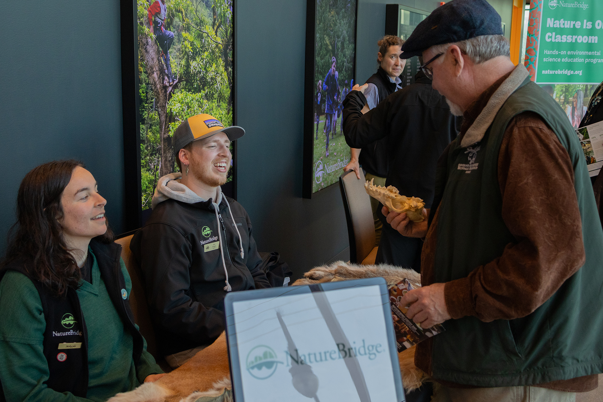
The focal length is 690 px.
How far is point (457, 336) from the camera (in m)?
1.618
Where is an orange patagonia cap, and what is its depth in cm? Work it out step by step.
Pixel: (202, 130)
Edges: (173, 134), (241, 127)
Size in pixels = √((241 - 173)² + (134 - 127)²) = 68 px
True size ≈ 24.6 cm
Distance = focal length × true size / size in pixels = 690 × 24.6 / 68 = 249.6 cm
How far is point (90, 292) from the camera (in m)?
1.922
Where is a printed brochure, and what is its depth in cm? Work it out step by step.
Pixel: (405, 323)
Edges: (395, 284), (415, 344)
Size in pixels = √((415 - 395)² + (344 - 284)²) = 63 px
True size ≈ 15.2 cm
Distance = focal length × true size / size in pixels = 690 × 15.2 / 63 = 166.5 cm
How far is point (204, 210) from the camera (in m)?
2.428
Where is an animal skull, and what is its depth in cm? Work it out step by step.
Pixel: (396, 201)
Edges: (364, 184), (424, 218)
Size in pixels = √((424 - 364)² + (218 - 184)²) = 69 px
True size ≈ 19.5 cm
Distance = focal length × true size / size in pixels = 690 × 19.5 / 69 = 195.0 cm
